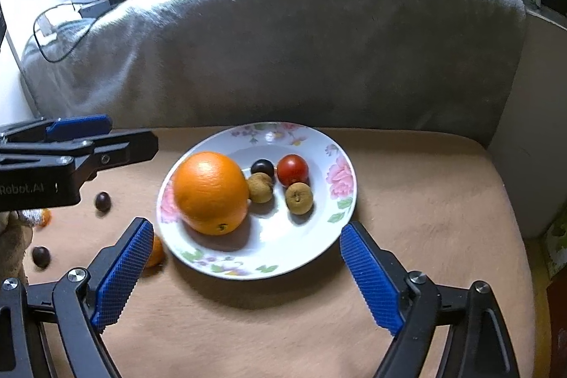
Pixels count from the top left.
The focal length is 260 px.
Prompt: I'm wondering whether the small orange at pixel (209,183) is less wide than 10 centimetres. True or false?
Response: True.

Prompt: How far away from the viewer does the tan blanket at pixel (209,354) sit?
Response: 14.1 centimetres.

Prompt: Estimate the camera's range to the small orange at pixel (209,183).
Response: 19.3 centimetres.

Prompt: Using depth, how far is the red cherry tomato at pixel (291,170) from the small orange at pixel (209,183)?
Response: 7.8 centimetres.

